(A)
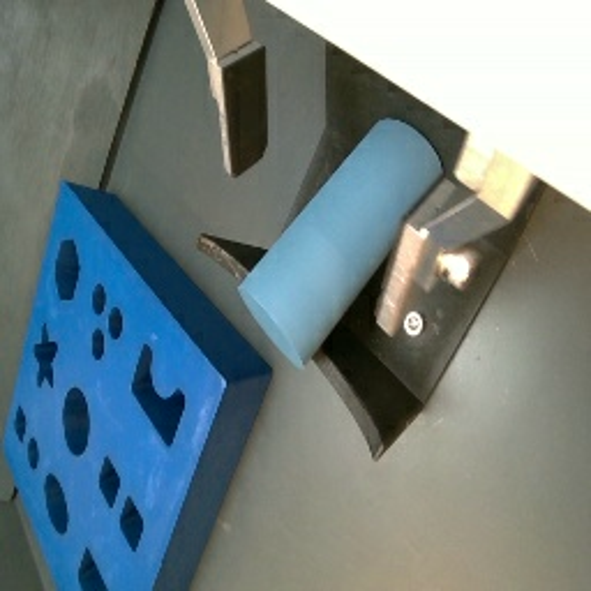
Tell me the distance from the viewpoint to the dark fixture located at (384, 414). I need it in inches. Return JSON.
{"estimate_in": 6.2}

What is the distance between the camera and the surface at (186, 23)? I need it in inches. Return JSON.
{"estimate_in": 12.1}

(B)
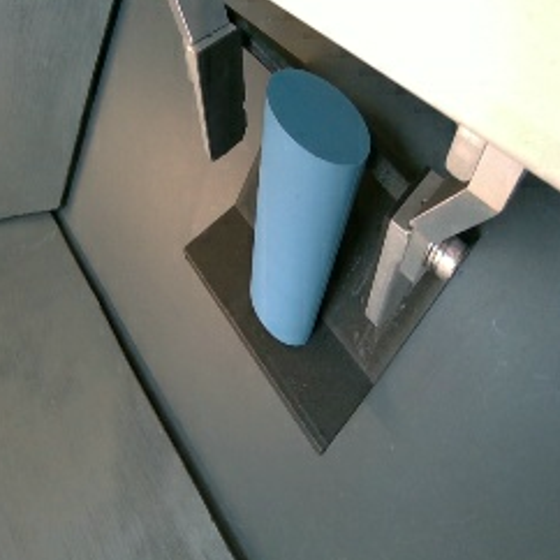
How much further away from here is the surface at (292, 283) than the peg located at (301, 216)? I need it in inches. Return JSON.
{"estimate_in": 1.1}

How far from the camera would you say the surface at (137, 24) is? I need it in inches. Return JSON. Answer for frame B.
{"estimate_in": 10.9}

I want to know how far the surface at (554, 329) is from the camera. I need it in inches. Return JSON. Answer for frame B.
{"estimate_in": 6.1}

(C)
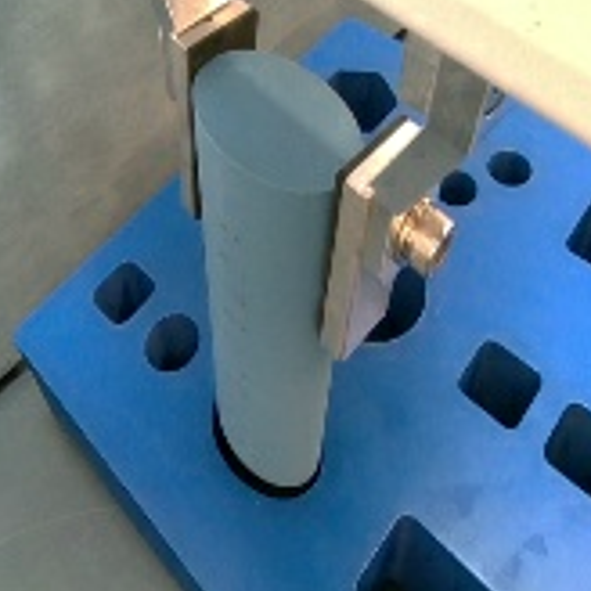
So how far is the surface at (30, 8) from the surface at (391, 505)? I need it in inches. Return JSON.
{"estimate_in": 10.1}

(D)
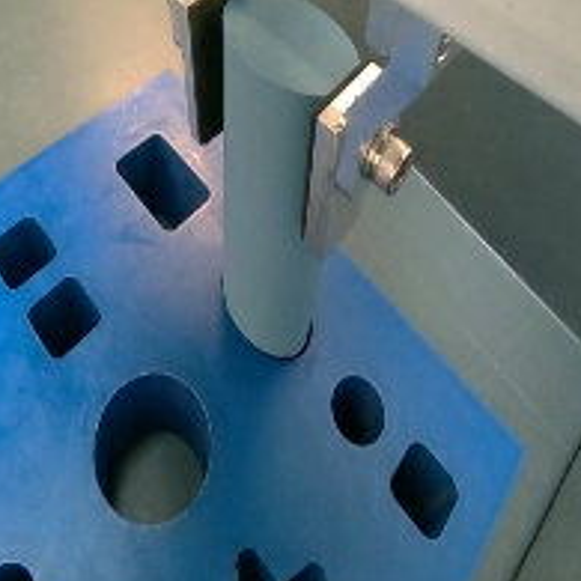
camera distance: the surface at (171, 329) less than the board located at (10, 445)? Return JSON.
{"estimate": false}

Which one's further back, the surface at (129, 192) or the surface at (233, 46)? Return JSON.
{"estimate": "surface at (129, 192)"}

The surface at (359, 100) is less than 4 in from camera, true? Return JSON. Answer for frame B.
{"estimate": false}

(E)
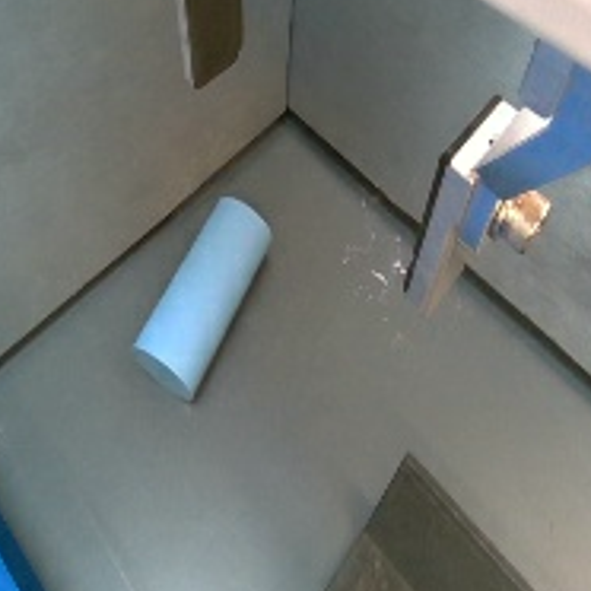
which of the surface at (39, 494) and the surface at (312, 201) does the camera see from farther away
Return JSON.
{"estimate": "surface at (312, 201)"}

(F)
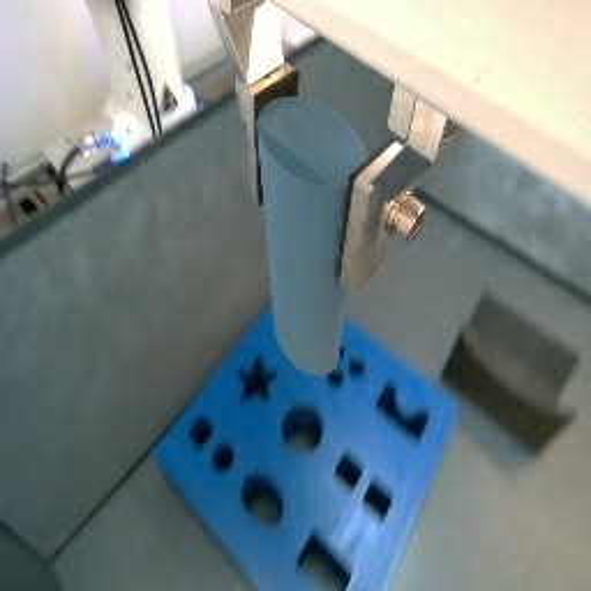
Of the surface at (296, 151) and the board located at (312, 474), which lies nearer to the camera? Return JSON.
{"estimate": "surface at (296, 151)"}

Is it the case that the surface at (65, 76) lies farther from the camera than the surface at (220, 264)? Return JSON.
{"estimate": true}

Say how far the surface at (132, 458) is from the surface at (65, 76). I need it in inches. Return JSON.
{"estimate_in": 23.1}

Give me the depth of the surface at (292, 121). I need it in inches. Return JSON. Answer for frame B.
{"estimate_in": 4.8}

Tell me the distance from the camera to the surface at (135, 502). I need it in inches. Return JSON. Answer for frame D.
{"estimate_in": 8.2}

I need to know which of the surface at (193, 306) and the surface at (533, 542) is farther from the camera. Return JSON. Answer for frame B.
{"estimate": "surface at (193, 306)"}

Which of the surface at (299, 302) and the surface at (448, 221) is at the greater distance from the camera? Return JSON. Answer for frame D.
{"estimate": "surface at (448, 221)"}

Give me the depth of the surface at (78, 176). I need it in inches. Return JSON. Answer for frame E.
{"estimate_in": 12.4}

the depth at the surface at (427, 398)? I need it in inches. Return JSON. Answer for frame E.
{"estimate_in": 12.1}

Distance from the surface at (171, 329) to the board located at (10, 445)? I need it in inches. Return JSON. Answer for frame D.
{"estimate_in": 2.6}

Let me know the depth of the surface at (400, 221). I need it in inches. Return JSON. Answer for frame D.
{"estimate_in": 12.2}

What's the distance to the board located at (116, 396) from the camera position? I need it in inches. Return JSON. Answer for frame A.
{"estimate_in": 10.6}

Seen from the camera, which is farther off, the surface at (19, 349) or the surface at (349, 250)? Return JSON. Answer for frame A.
{"estimate": "surface at (19, 349)"}

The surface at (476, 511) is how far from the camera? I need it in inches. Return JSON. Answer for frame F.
{"estimate_in": 14.8}

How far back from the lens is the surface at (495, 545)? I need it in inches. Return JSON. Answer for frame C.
{"estimate_in": 7.0}

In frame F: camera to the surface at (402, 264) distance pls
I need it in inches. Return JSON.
{"estimate_in": 21.7}

